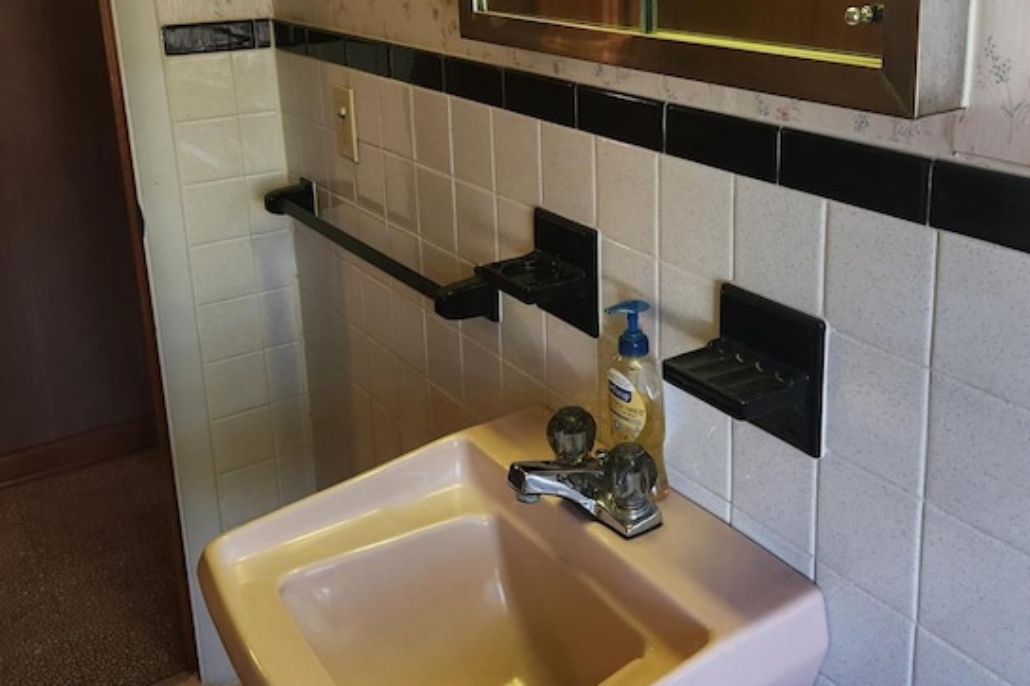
Operator: depth of the black soap dish holder at (760, 367)
(in feet) Leave out the unit.
Robot: 3.9
Operator: Jaw opening for the black cup holder at (554, 273), in feet? Leave out the unit.
Robot: 0.3
Operator: I'm curious how long the soap dispenser bottle is. (in feet) Leave out the unit.
Robot: 0.6
